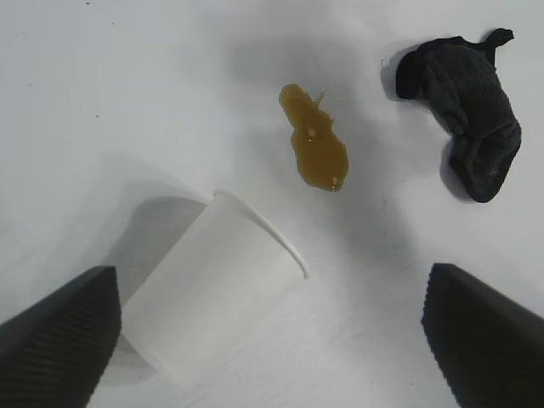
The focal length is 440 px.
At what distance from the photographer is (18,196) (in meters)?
0.222

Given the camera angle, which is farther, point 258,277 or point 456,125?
point 456,125

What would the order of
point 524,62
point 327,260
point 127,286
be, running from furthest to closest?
point 524,62 → point 327,260 → point 127,286

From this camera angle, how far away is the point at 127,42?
25.8cm

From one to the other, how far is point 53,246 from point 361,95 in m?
0.234

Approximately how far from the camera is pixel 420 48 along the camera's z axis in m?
0.348

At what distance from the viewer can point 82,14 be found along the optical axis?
24.8cm

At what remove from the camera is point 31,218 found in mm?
224

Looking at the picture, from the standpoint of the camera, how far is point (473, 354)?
0.100 metres

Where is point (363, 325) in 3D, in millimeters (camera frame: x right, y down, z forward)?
(62, 95, 316)

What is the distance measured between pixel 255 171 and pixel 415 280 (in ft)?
0.516

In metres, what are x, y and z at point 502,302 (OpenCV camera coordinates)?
(0.050, 0.024, 0.098)

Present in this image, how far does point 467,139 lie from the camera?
359 millimetres

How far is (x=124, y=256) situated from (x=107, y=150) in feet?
0.196

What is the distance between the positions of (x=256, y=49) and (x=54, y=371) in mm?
250

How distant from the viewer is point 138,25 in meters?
0.262

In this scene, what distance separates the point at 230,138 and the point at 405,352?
20.6 cm

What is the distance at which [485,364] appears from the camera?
9.5 cm

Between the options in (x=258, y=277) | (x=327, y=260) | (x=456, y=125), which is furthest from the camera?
(x=456, y=125)

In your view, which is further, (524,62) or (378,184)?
(524,62)

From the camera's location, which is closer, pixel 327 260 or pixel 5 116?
pixel 5 116

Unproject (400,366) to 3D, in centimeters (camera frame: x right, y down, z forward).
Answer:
(9.2, 13.0, 32.8)

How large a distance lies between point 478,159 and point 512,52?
0.444ft
